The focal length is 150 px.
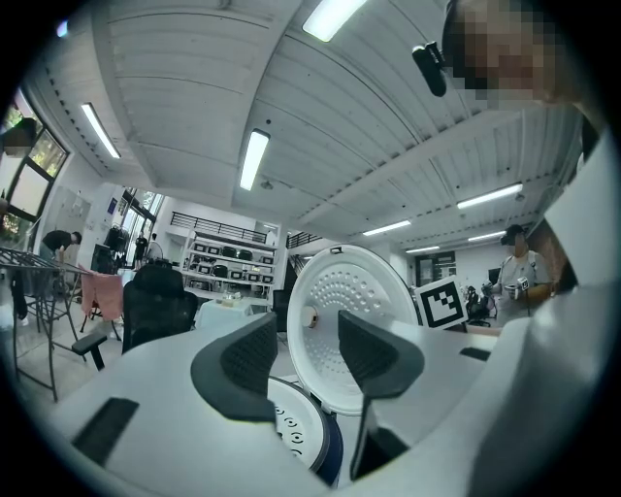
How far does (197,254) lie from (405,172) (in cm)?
394.0

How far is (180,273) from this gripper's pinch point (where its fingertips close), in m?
1.05

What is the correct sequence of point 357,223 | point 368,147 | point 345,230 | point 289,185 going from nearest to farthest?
point 368,147 → point 289,185 → point 357,223 → point 345,230

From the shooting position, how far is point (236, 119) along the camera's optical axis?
4.202 feet

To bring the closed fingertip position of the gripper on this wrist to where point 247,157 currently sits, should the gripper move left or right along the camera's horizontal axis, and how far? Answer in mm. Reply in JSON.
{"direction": "left", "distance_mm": 737}

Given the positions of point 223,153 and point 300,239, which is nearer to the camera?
point 223,153

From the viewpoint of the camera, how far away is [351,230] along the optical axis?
174.49 inches

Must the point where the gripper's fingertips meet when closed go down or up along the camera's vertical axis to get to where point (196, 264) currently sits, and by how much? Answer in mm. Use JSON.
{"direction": "down", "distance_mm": 367}

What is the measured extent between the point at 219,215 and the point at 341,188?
6966 millimetres

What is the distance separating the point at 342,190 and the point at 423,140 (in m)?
1.57

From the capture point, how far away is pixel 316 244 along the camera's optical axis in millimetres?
5241

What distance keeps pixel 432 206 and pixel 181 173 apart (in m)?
5.10

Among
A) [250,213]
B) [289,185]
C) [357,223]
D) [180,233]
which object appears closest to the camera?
[289,185]

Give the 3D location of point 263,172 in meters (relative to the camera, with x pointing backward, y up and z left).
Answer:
(-2.276, 1.205, 0.778)

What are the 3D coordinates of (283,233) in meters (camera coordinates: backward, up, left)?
(-3.780, 0.261, 0.671)

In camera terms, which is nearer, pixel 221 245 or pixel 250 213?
pixel 221 245

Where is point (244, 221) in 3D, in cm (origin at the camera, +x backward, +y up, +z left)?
(-764.7, 119.5, 361.3)

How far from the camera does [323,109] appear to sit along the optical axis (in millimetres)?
1209

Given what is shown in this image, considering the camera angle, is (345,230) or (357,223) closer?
(357,223)

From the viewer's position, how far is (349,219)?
3.76m

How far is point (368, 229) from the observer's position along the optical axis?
13.849ft

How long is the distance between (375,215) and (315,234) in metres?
1.72

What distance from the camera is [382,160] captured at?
1.79 metres

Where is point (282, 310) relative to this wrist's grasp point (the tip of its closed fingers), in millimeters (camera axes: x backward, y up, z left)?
(-2216, -1077, 458)

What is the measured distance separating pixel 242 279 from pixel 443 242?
19.194 ft

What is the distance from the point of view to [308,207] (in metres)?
3.36

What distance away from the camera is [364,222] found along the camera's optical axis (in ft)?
12.52
